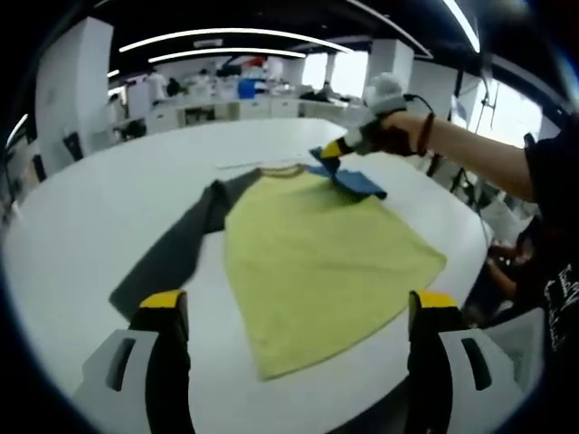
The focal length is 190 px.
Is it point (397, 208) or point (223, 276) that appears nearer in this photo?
point (223, 276)

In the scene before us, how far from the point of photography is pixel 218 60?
4.21 m

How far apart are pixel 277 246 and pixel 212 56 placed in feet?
21.91

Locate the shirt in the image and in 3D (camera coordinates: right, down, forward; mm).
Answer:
(317, 262), at (32, 74, 276)

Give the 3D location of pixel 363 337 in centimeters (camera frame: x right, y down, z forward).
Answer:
(8.2, 15.4, 18.8)

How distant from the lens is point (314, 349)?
0.17 meters

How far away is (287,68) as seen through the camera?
16.436ft

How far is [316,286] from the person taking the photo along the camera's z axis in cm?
24.4

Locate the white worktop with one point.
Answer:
(90, 227)

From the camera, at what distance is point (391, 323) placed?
0.665 ft

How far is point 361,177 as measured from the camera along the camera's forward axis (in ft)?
1.71

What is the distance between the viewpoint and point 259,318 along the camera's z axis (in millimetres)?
200

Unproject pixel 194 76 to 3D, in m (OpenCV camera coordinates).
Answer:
(-3.076, -4.129, 4.155)

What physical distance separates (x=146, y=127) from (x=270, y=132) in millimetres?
1846

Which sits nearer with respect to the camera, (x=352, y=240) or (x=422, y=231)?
(x=352, y=240)

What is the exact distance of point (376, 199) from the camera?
0.43 meters

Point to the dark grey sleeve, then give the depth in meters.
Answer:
(173, 254), 0.249 meters

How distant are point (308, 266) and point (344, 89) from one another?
578.8 centimetres

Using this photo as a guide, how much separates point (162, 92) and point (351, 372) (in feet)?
15.16

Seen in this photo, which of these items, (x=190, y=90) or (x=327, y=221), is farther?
(x=190, y=90)
